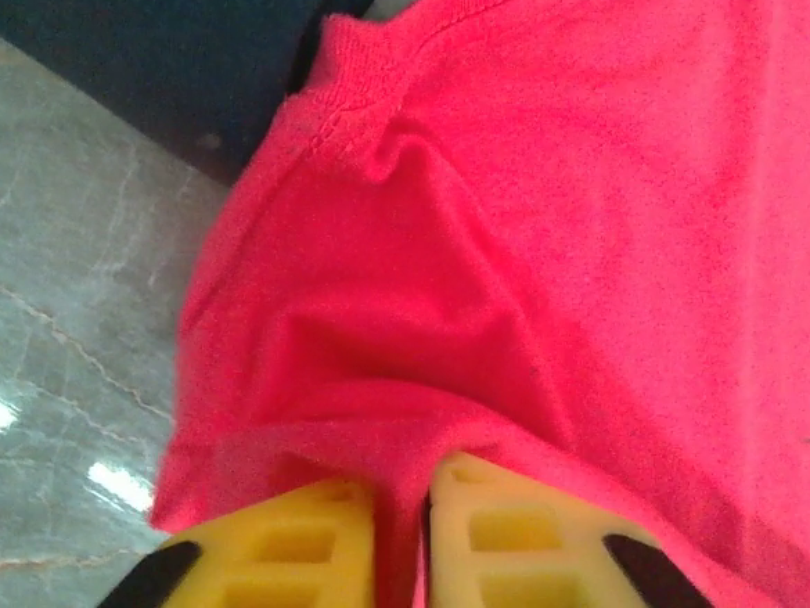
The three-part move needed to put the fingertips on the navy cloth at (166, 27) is 0.044 m left, 0.070 m up and 0.041 m forward.
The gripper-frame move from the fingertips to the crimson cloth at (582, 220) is 0.054 m right, 0.016 m up and 0.086 m forward.
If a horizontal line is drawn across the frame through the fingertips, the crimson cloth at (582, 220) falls above it.
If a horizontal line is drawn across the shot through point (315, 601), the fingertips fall above it.
